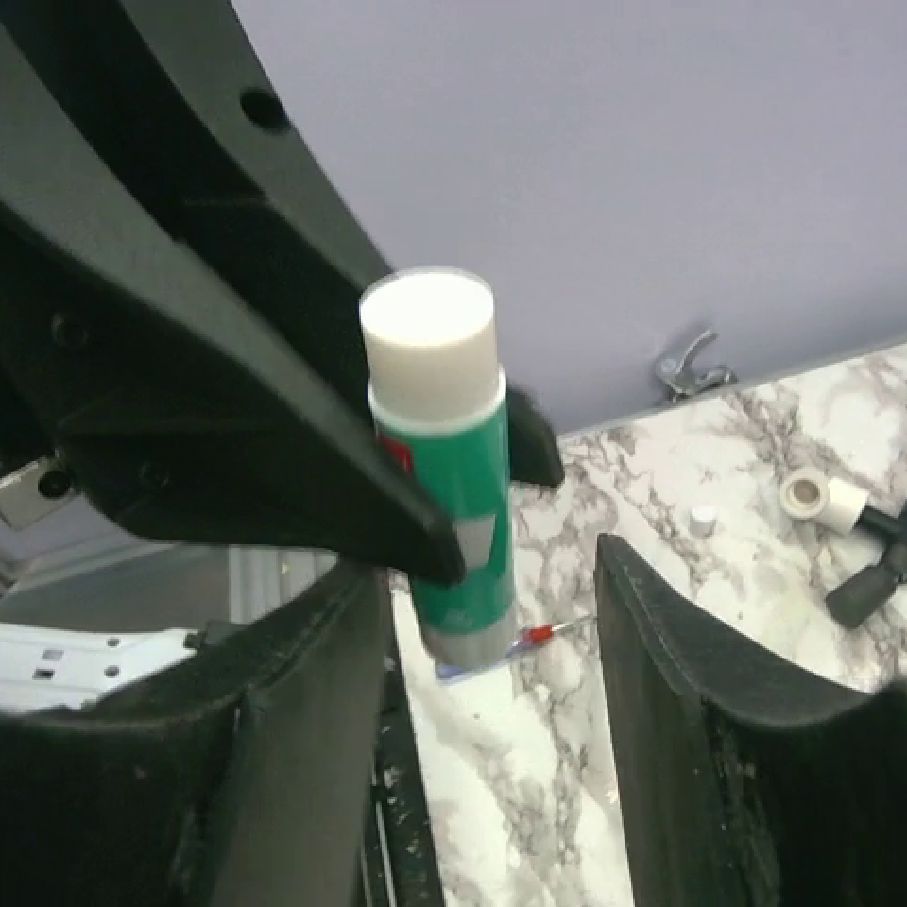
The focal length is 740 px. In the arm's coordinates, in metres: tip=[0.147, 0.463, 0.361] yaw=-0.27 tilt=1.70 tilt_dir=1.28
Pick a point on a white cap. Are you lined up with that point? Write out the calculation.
White cap: at (426, 316)
Spot straight below the gripper: below the picture
Error right in the picture ≈ 0.000 m
Error up in the picture ≈ -0.015 m, after correcting for the viewing angle (in raw pixels, the point is above the landing spot)
Picture right, in the arm's axes = (cos(yaw), sin(yaw)) = (cos(-0.27), sin(-0.27)) = (0.964, -0.267)
Picture up, in the arm's axes = (-sin(yaw), cos(yaw)) = (0.267, 0.964)
Move = error right * picture right + error up * picture up = 0.000 * (0.964, -0.267) + (-0.015) * (0.267, 0.964) = (-0.004, -0.014) m
Goal = tip + move = (0.147, 0.463) + (-0.004, -0.014) = (0.143, 0.449) m
Length of the move = sqrt((-0.004)^2 + (-0.014)^2) = 0.015 m
Lined up (within 0.02 m)? 0.015 < 0.02, so yes
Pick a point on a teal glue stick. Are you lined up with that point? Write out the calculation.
Teal glue stick: at (437, 386)
Spot straight below the gripper: below the picture
Error right in the picture ≈ 0.000 m
Error up in the picture ≈ -0.019 m, after correcting for the viewing angle (in raw pixels, the point is above the landing spot)
Picture right, in the arm's axes = (cos(yaw), sin(yaw)) = (cos(-0.27), sin(-0.27)) = (0.964, -0.267)
Picture up, in the arm's axes = (-sin(yaw), cos(yaw)) = (0.267, 0.964)
Move = error right * picture right + error up * picture up = 0.000 * (0.964, -0.267) + (-0.019) * (0.267, 0.964) = (-0.005, -0.018) m
Goal = tip + move = (0.147, 0.463) + (-0.005, -0.018) = (0.142, 0.445) m
Length of the move = sqrt((-0.005)^2 + (-0.018)^2) = 0.019 m
Lined up (within 0.02 m)? 0.019 < 0.02, so yes
